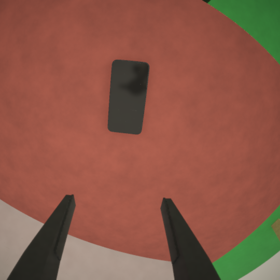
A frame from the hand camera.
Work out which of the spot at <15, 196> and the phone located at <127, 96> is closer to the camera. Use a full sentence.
Of the spot at <15, 196> and the phone located at <127, 96>, the shallower in depth is the phone located at <127, 96>.
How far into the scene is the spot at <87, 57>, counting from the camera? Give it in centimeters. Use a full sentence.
Looking through the camera, the spot at <87, 57> is about 28.6 cm away.
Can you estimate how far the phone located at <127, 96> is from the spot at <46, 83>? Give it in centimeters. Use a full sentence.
The spot at <46, 83> and the phone located at <127, 96> are 17.7 cm apart.
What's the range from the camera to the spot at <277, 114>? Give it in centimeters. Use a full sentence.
The range from the camera to the spot at <277, 114> is 33.5 cm.
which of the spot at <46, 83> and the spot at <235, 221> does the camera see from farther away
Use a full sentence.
Comparing how far the spot at <46, 83> and the spot at <235, 221> are from the camera, the farther is the spot at <235, 221>.
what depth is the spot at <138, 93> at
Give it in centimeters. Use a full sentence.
The spot at <138, 93> sits 31.1 cm from the camera.
